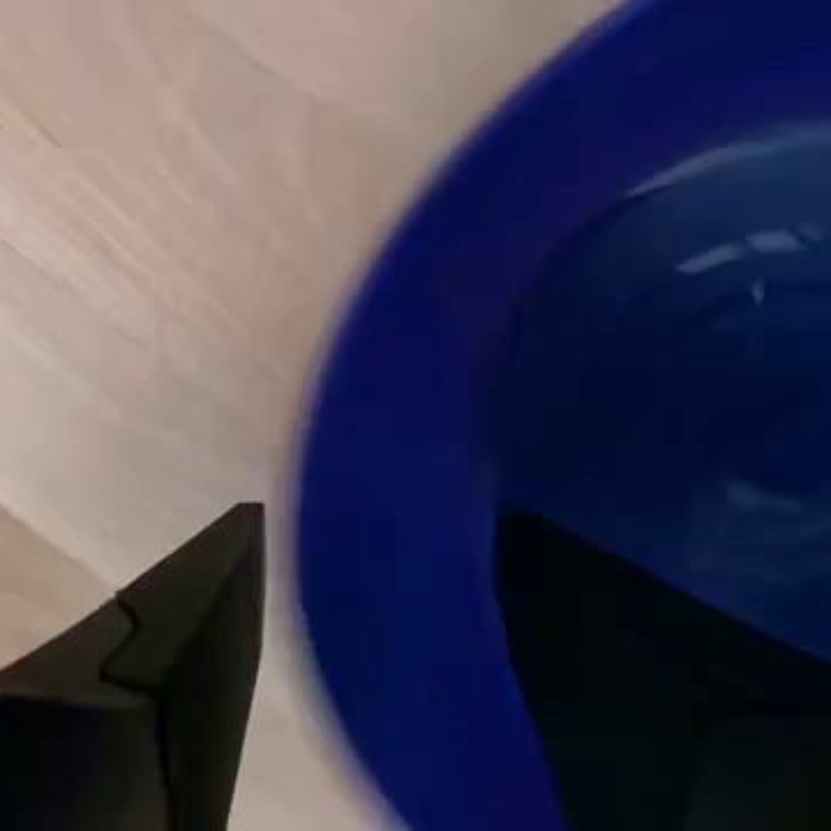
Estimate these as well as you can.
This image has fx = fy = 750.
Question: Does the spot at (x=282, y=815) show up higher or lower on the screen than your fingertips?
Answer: In the photo, the spot at (x=282, y=815) appears lower than the fingertips.

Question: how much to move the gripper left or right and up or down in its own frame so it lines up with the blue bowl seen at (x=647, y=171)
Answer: You'd move 1.4 in right and 2.0 in up.

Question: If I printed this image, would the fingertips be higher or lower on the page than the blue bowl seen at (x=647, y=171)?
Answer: In the image, the fingertips appear lower than the blue bowl seen at (x=647, y=171).

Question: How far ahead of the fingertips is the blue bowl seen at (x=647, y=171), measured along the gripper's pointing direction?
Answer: That'd be 0.6 in.

